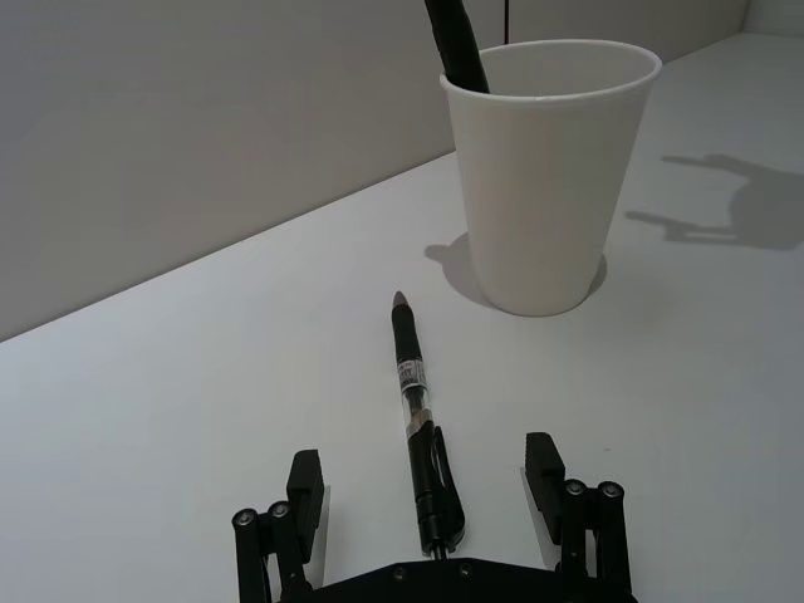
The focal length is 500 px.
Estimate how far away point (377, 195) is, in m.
0.37
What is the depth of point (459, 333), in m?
0.25
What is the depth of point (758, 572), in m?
0.15
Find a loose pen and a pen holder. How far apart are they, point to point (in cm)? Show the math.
Loose pen: pixel (415, 401), depth ≈ 20.8 cm
Pen holder: pixel (540, 187), depth ≈ 19.9 cm
Offset across the image ≈ 10.1 cm
Depth offset = 20.8 - 19.9 = 0.9 cm
Straight-line distance = √(offset across the image² + depth offset²) = √(10.1² + 0.9²) = 10.1 cm
